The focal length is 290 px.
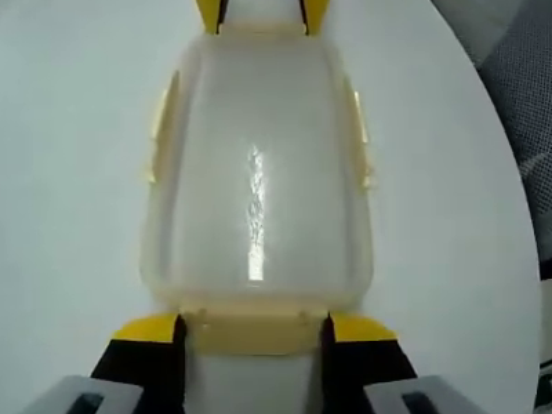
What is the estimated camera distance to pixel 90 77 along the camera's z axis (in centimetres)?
18.1

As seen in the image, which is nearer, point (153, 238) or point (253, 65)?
point (153, 238)

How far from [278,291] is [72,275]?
0.116 m

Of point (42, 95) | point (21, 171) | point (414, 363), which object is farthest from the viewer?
point (42, 95)

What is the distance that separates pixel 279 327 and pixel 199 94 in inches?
5.26

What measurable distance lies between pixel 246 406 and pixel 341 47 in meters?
0.241

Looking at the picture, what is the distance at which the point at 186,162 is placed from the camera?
14.4 centimetres

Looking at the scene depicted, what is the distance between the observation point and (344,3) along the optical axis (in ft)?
0.719

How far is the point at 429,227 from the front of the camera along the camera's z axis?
15.1 centimetres

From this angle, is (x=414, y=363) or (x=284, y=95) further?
(x=284, y=95)

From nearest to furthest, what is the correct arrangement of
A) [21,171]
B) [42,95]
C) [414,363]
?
[414,363], [21,171], [42,95]

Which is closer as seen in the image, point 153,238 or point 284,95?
point 153,238

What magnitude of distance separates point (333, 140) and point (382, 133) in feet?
0.136

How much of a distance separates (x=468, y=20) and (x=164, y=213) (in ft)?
1.238

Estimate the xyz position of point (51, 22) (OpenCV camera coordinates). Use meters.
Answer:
(-0.266, -0.210, 0.214)

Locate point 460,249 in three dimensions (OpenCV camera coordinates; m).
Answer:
(0.109, 0.027, 0.147)

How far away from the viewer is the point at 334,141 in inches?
5.99

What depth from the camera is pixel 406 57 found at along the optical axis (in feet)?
0.645

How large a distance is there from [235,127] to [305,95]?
4.6 centimetres

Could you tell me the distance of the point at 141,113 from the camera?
16.9cm

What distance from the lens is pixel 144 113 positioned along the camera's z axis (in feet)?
0.555

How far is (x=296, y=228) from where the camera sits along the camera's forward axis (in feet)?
0.444

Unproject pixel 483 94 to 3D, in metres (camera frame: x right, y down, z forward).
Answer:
(0.180, -0.090, 0.189)
